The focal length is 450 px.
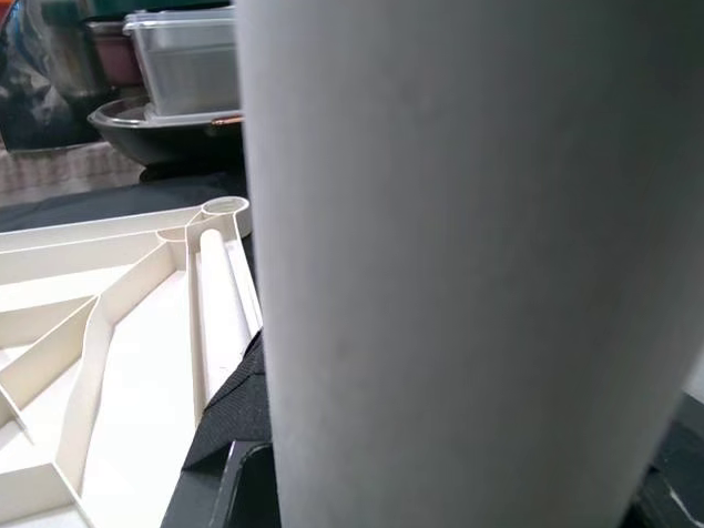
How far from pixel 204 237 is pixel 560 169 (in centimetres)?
42.9

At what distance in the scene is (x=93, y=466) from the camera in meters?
0.230

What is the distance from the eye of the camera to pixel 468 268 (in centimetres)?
4.3

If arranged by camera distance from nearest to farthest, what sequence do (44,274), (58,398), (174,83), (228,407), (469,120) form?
(469,120)
(228,407)
(58,398)
(44,274)
(174,83)

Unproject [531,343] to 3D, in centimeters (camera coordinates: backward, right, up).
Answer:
(-4.6, 1.8, -0.8)

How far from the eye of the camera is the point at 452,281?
44 millimetres

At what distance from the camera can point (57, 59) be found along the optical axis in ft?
2.688

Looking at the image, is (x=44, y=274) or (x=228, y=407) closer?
(x=228, y=407)

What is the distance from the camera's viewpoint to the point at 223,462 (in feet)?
0.207

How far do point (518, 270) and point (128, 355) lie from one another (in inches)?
12.88

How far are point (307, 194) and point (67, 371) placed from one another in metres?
0.327

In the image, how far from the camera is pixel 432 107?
0.039 meters

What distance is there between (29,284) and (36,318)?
3.60 inches

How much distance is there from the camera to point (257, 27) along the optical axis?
41 mm

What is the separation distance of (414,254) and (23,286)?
0.470 m

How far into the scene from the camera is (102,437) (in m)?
0.248

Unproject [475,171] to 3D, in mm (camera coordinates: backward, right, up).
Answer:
(-40, 11, 8)

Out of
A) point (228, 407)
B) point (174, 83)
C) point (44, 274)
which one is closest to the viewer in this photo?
point (228, 407)

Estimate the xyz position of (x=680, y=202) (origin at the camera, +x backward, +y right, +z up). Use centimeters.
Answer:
(-4.1, 3.0, 0.6)

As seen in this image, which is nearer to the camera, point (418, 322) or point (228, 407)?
point (418, 322)

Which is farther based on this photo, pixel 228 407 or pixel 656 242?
pixel 228 407

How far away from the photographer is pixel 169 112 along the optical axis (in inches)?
25.61

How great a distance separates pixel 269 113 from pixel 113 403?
0.285 meters
